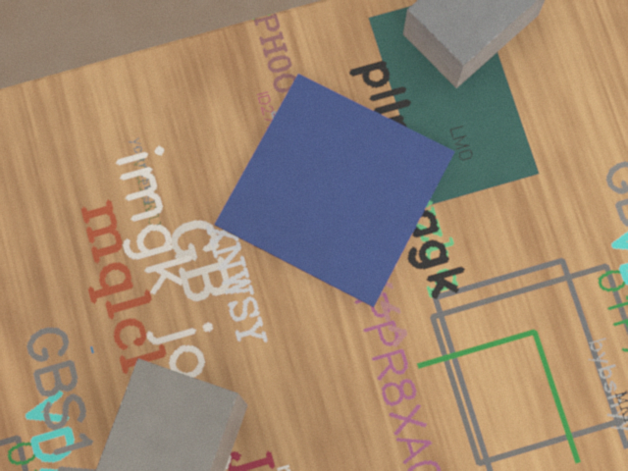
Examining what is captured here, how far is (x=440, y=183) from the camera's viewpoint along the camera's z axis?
0.531 m

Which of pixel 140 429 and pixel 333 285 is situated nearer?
pixel 140 429

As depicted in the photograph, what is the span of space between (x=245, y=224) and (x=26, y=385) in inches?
4.57

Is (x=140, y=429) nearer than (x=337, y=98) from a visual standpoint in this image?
Yes

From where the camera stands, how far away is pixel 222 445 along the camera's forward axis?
46.0cm

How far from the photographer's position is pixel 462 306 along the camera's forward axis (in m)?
0.519

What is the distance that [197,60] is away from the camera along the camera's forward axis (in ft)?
1.785

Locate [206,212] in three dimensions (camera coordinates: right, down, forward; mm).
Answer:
(-47, -10, 529)

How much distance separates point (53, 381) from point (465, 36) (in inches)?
9.00

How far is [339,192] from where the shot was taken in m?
0.528

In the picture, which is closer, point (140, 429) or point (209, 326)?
point (140, 429)

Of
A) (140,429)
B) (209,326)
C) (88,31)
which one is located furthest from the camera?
(88,31)

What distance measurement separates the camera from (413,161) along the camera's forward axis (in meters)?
0.531

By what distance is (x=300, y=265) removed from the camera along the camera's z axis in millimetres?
521

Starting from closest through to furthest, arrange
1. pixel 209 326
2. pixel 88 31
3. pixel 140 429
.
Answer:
pixel 140 429
pixel 209 326
pixel 88 31

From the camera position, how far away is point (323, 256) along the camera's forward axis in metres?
0.522

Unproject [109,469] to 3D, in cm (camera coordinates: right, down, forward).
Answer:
(-7.6, 8.7, 44.7)

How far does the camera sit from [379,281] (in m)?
0.520

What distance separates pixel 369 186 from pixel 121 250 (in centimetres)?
11.2

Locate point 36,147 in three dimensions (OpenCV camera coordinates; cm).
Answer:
(-12.3, -3.9, 53.6)

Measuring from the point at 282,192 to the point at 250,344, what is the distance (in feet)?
0.222

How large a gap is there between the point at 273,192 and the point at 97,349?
0.333 feet
